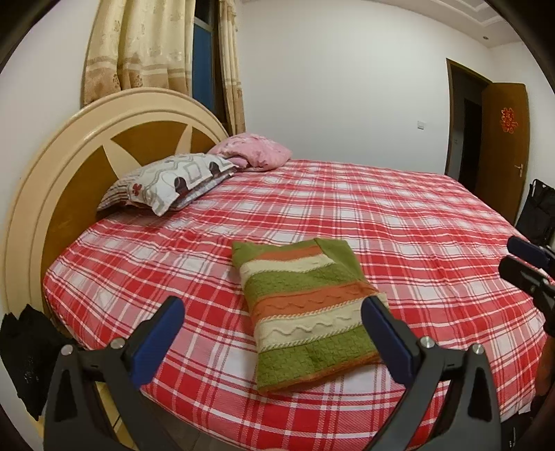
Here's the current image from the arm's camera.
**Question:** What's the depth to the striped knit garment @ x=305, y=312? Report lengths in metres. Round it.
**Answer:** 0.27

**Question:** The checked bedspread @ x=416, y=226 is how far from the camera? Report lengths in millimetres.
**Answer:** 565

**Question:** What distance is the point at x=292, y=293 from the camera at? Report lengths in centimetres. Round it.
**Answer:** 29

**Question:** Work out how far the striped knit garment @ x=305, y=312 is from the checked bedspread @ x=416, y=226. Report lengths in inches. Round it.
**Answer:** 21

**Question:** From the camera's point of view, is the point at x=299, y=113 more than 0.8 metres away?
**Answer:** yep

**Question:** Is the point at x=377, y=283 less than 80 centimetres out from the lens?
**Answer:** yep

